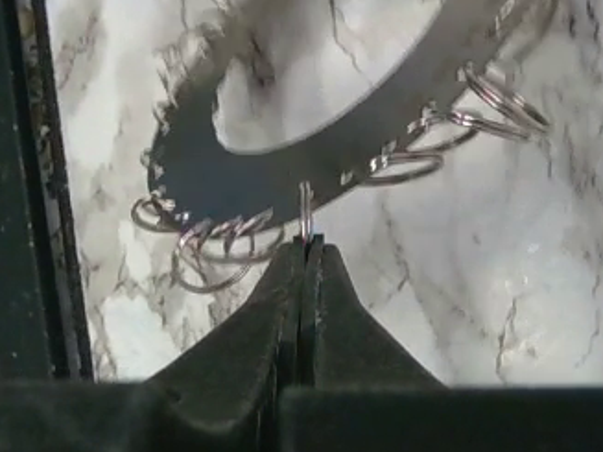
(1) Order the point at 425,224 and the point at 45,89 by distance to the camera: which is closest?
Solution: The point at 425,224
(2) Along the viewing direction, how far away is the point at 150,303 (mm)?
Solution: 316 mm
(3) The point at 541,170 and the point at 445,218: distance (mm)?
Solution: 36 mm
